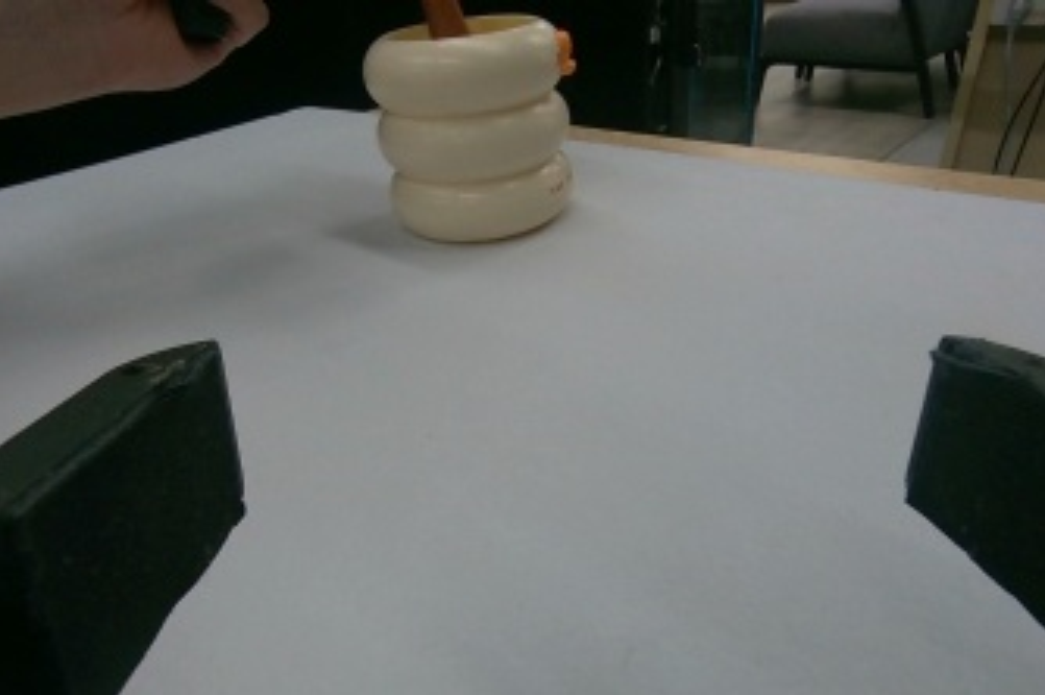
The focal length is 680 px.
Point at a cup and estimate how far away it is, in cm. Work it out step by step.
Pixel: (480, 133)
Opposite edges: (378, 120), (569, 125)
Apparent size = √((569 - 378)² + (125 - 120)²) = 191 px
Real size ≈ 9.8 cm
Depth = focal length × real size / apparent size = 680 × 9.8 / 191 = 34.9 cm
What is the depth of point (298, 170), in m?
0.526
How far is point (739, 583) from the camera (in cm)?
16.8
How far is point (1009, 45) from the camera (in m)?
1.203
